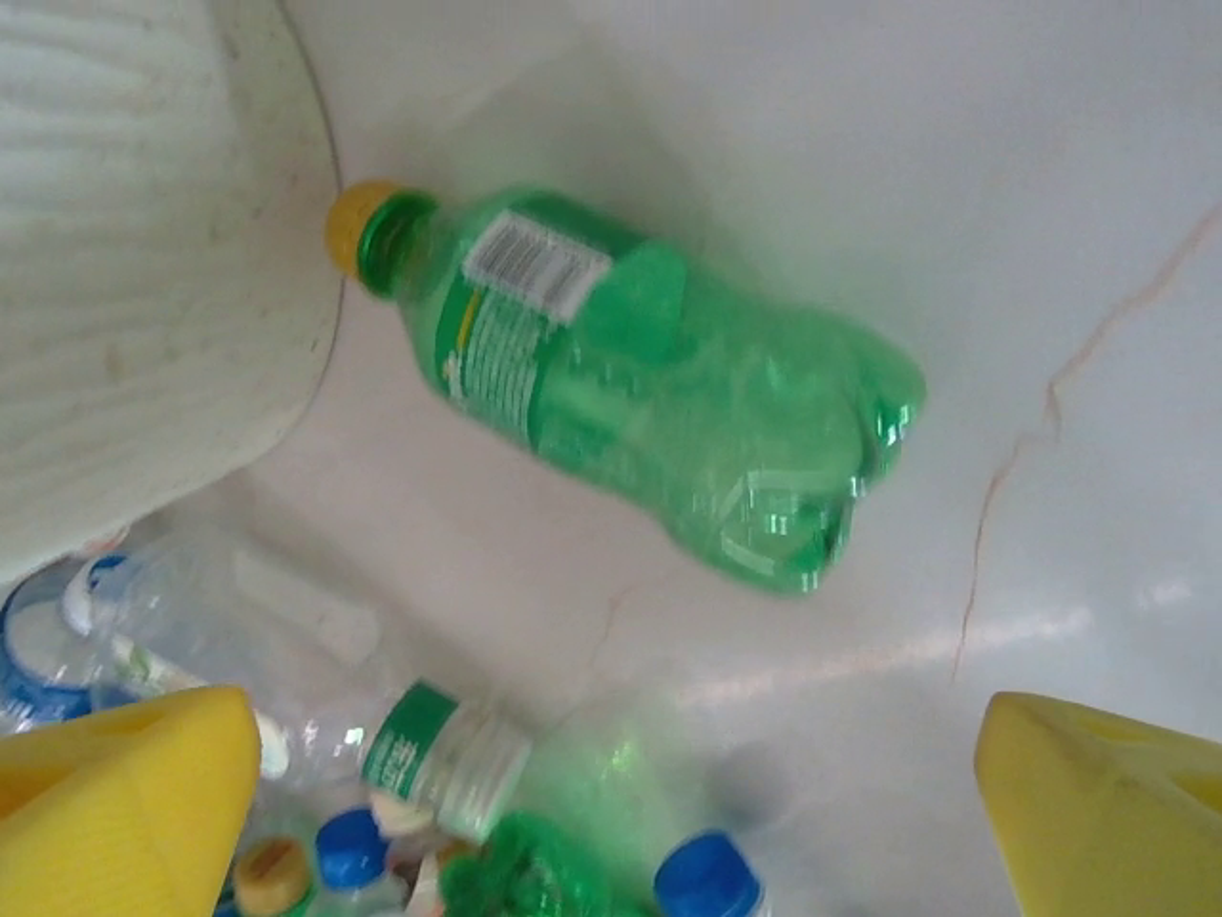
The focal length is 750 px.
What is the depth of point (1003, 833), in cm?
9.0
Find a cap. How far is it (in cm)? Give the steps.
Position in the image: (707, 879)
Opposite edges: (657, 874), (751, 874)
Size in pixels = 751 - 657 = 94 px
Physical size: about 2.9 cm
Depth = focal length * physical size / size in pixels = 750 * 2.9 / 94 = 23.1 cm
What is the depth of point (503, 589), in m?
0.265
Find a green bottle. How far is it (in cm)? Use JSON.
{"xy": [739, 415], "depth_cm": 14.6}
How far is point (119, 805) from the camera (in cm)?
7.0
